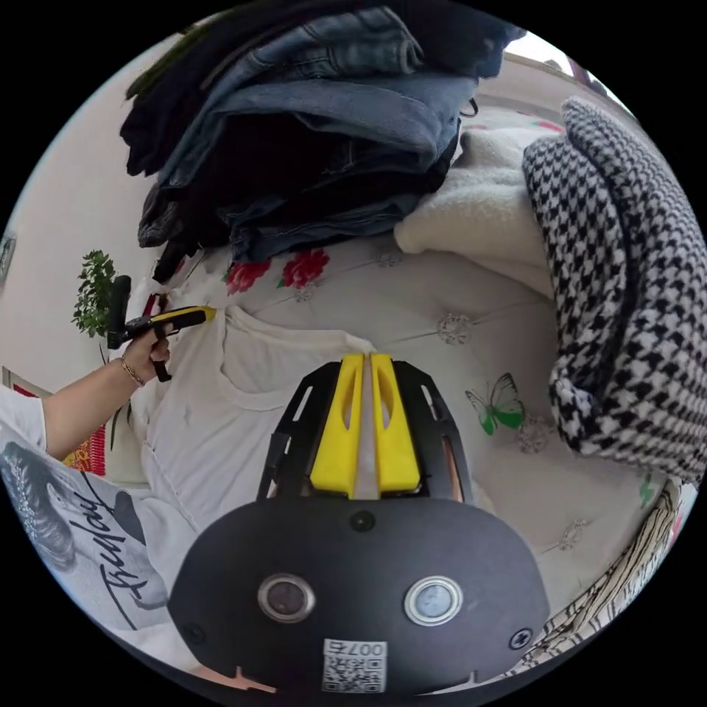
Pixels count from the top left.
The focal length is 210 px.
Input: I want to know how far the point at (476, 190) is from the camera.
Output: 131 mm.
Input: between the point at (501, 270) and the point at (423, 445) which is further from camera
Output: The point at (501, 270).
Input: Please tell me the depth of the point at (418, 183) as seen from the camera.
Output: 163 mm.
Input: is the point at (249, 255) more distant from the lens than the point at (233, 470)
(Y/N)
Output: Y.
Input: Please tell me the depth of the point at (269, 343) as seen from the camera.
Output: 270 mm.
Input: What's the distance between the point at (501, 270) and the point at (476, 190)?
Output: 85 mm.
